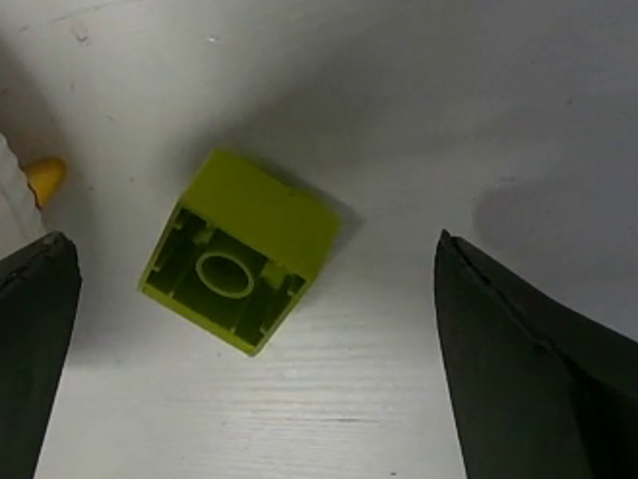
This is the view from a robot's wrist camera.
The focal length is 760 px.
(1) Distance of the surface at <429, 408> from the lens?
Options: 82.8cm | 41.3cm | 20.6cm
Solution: 20.6cm
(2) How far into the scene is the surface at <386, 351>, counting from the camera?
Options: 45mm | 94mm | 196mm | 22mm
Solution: 196mm
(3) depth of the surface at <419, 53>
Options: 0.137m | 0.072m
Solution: 0.137m
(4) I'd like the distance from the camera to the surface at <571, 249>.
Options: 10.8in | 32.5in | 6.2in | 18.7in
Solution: 6.2in
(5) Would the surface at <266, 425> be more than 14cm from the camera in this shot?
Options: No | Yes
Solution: Yes
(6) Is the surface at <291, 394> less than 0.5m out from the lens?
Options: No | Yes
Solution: Yes
